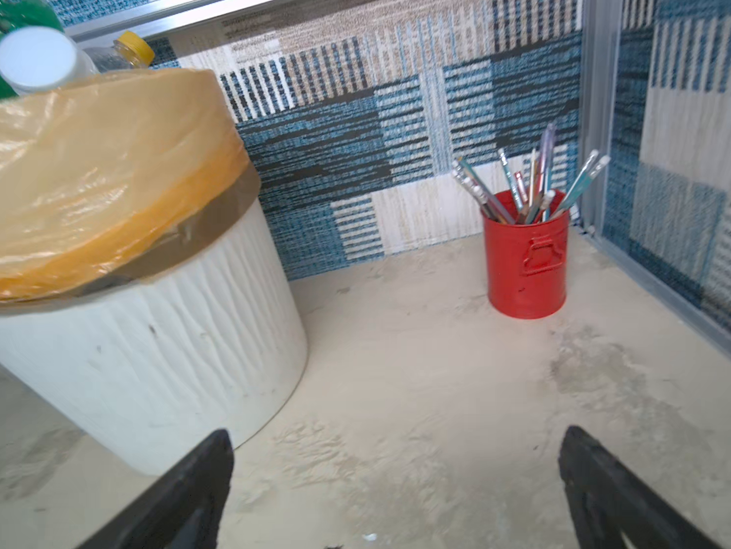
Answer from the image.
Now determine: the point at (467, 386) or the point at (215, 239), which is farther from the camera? point at (467, 386)
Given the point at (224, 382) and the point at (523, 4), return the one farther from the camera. point at (523, 4)
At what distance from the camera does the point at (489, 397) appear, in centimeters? 30.9
